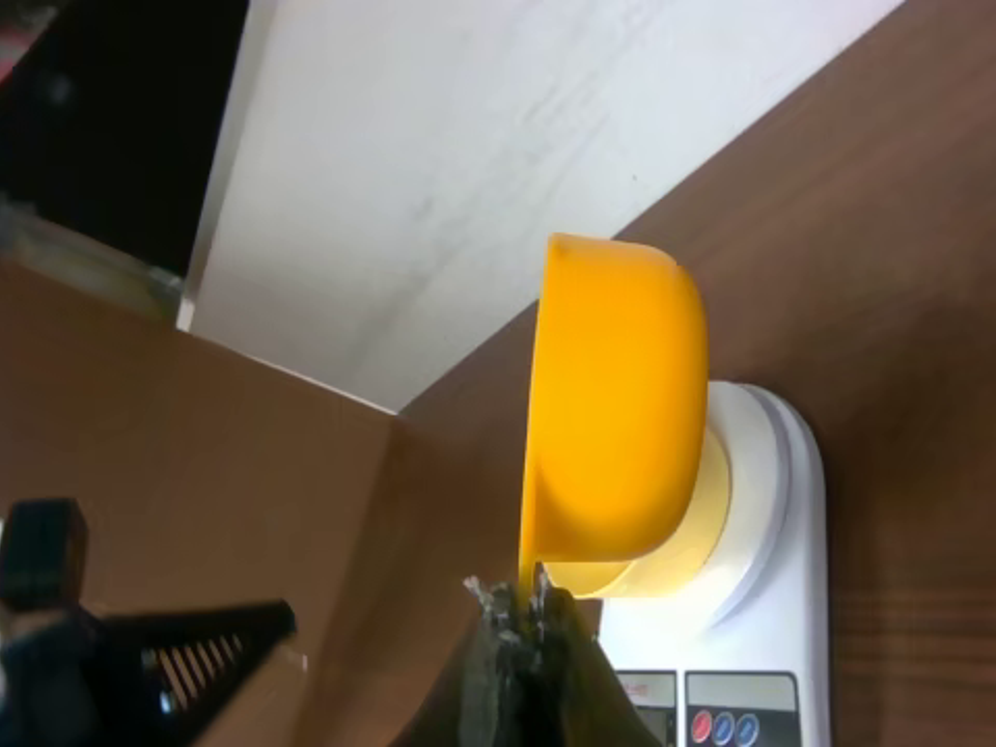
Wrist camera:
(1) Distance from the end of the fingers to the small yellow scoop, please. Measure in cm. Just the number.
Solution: 3.7
